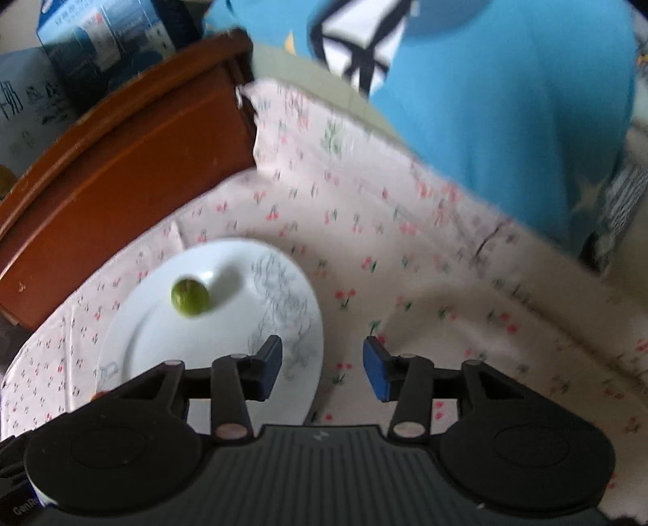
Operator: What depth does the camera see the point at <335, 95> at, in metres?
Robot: Its depth is about 0.154 m.
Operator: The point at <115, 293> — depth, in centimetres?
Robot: The point at <115, 293> sits about 27.6 cm away.
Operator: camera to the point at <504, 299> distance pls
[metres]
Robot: Looks like 0.126 m.
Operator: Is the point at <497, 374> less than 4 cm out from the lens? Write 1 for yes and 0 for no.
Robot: 0
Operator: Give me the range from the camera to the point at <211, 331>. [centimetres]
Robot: The point at <211, 331> sits about 20.9 cm away.
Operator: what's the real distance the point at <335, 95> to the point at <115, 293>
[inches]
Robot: I get 11.6 in.
